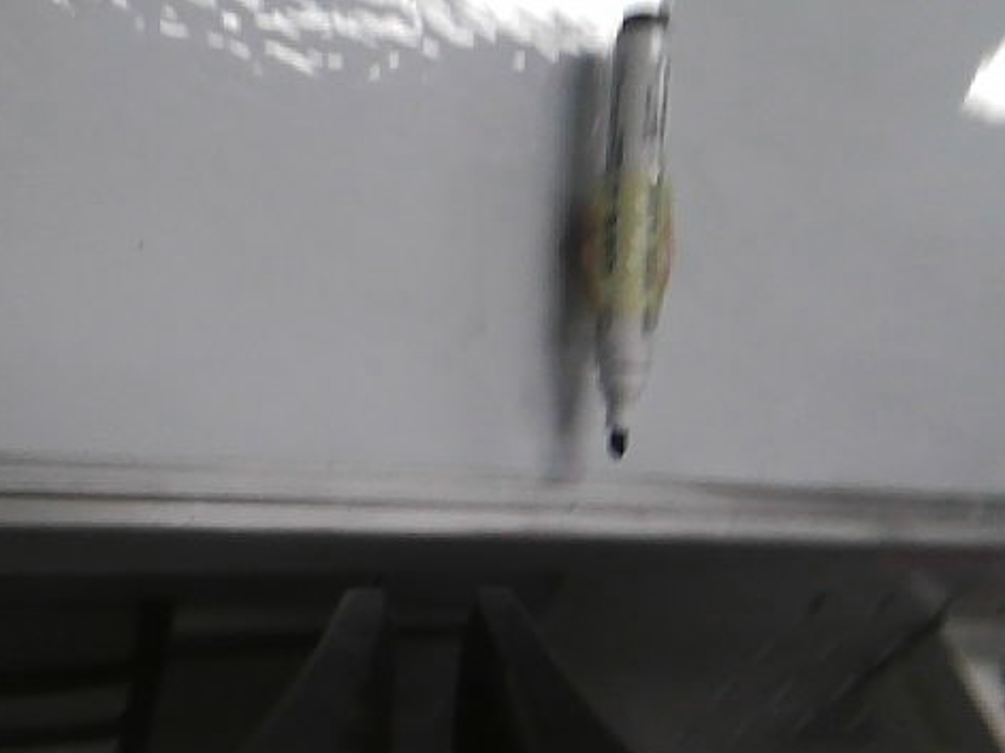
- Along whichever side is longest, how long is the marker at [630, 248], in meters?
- It comes to about 0.124 m.
